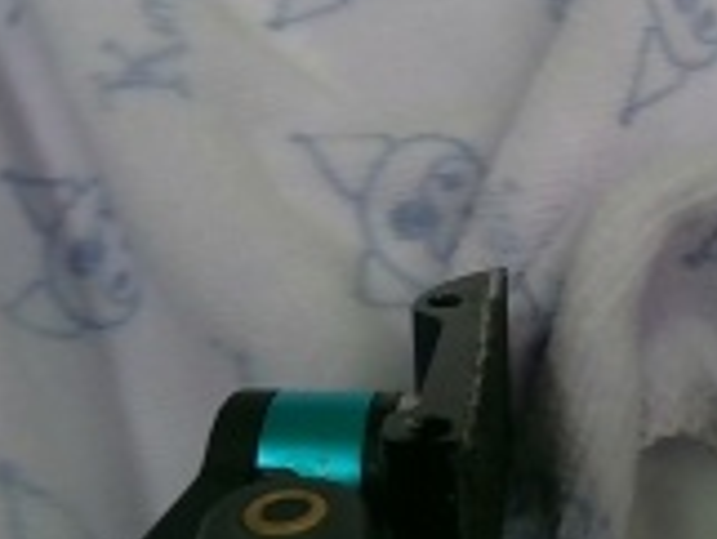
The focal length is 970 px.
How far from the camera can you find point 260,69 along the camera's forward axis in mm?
153

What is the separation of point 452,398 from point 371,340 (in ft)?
0.144

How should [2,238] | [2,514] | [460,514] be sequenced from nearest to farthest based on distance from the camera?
[460,514]
[2,514]
[2,238]

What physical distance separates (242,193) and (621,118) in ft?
0.171

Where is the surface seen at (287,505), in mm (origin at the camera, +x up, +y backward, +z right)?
(-18, -74, -5)

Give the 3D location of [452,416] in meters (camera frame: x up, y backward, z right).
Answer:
(-0.012, -0.076, 0.008)

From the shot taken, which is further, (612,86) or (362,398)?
(612,86)

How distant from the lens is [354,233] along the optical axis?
13.2cm

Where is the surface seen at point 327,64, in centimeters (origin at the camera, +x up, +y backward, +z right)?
(3.1, -15.4, -0.4)

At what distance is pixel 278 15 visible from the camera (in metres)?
0.161

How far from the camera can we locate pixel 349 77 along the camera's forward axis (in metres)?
0.152

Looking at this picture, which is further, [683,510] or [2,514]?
[2,514]

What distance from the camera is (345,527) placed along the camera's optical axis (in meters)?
0.070

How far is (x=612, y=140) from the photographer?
4.96 inches

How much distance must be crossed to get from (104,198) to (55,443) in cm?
3.6

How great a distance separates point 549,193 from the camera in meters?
0.124

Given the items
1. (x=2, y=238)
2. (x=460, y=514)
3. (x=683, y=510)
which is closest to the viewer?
(x=460, y=514)

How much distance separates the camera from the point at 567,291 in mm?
109

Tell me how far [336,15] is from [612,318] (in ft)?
0.260

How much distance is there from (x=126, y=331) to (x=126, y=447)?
1.6 centimetres

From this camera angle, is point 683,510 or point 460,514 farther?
point 683,510

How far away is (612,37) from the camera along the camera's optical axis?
13.2 cm
